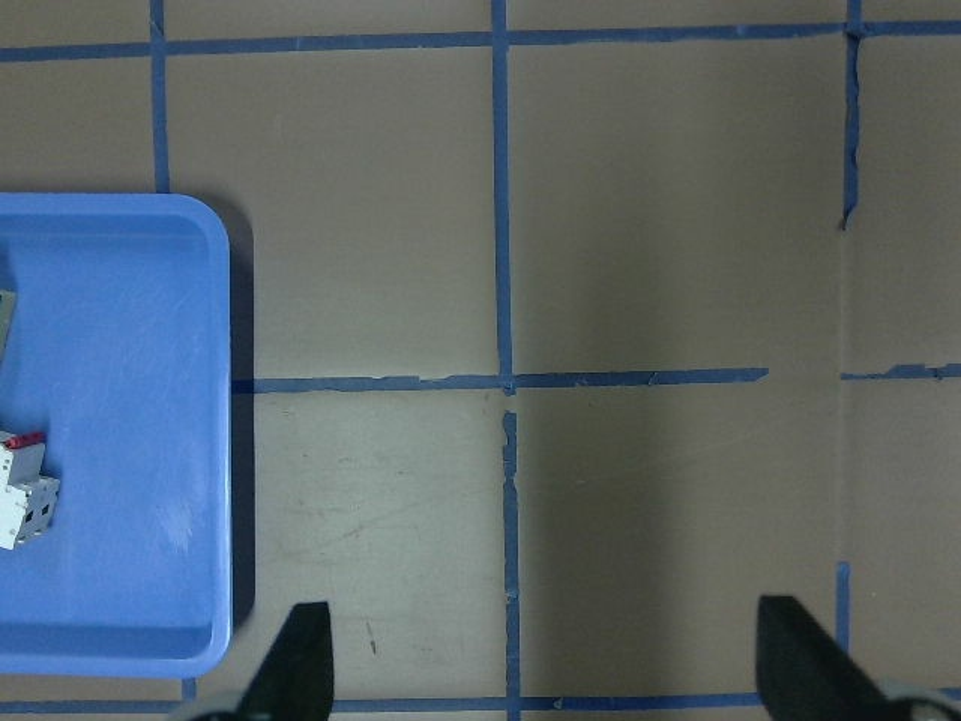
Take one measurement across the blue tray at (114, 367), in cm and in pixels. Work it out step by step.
Physical size ≈ 33.3 cm
Opposite edges: (115, 196), (115, 675)
Size in pixels = 675 - 196 = 479 px
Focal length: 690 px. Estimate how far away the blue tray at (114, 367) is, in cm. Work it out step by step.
Distance = focal length · physical size / size in pixels = 690 · 33.3 / 479 = 48.0 cm
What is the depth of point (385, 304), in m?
0.49
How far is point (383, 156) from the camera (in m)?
0.49
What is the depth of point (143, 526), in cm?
50.4
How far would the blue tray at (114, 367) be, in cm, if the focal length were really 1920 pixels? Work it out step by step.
Distance = focal length · physical size / size in pixels = 1920 · 33.3 / 479 = 133.5 cm
